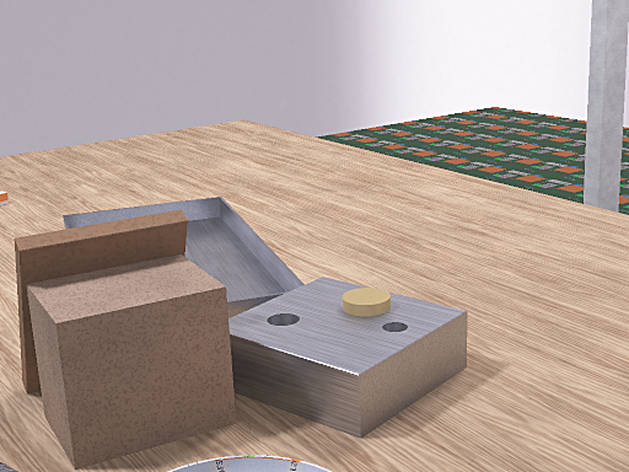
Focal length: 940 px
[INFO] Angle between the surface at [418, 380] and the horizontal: 90°
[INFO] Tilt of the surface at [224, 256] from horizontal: 0°
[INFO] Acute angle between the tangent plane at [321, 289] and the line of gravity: 90°
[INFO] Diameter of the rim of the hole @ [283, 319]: 0.02 m
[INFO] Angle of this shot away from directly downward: 73°
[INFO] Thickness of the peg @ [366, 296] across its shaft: 0.03 m
